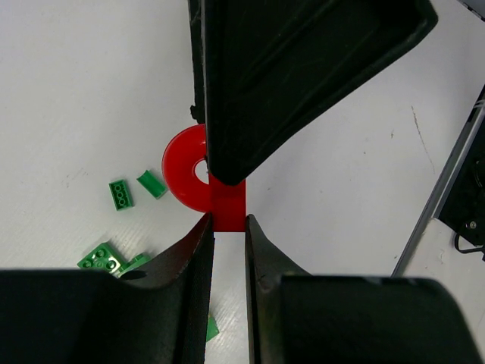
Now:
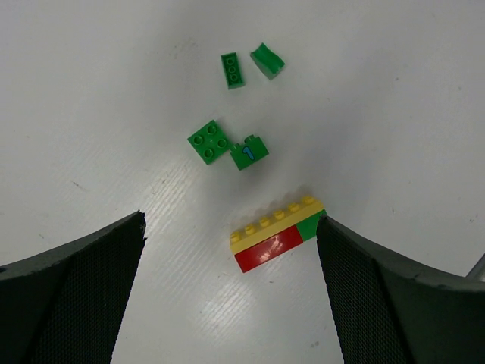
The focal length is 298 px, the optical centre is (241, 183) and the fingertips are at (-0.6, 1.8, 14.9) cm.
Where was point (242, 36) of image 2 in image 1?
[128, 164]
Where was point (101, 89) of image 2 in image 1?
out of view
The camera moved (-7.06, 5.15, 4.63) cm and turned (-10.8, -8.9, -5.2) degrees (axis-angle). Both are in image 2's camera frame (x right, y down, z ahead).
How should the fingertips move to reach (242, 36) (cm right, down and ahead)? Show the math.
Same point in image 1: (128, 164)
Lens distortion: small
Corrected for the turn = (128, 164) rotated by (10.8, 8.9, 5.2) degrees = (180, 100)
Disparity in y = 100 - 36 = 64 px
Pixels from centre = 100 - 183 = -83 px
Depth = (focal length * move down - pixels from centre * move ahead) / disparity = (298 * 5.15 - (-83) * 4.63) / 64 = (1534.7 - (-384.29)) / 64 = 1918.99 / 64 = 30.0 cm
Right of the camera ≈ 0.1 cm
Down from the camera ≈ -15.0 cm
From the fingertips = (right, down, depth) - fingertips = (0.1, -15.0, 30.0) - (-0.6, 1.8, 14.9) = (0.7, -16.8, 15.1) cm
Between the fingers? no
